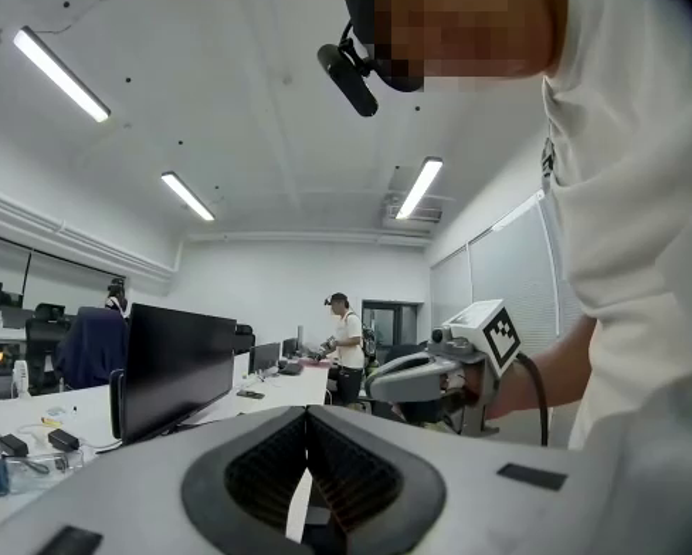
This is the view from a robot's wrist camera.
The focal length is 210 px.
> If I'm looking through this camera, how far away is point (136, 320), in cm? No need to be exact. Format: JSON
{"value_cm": 34}
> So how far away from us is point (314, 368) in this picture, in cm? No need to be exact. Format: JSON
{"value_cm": 227}
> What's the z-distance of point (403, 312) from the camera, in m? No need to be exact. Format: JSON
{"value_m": 4.20}
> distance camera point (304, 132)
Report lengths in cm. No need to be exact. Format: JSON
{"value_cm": 248}
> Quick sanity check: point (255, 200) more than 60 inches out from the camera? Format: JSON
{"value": true}
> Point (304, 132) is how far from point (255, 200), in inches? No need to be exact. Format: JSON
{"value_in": 66}
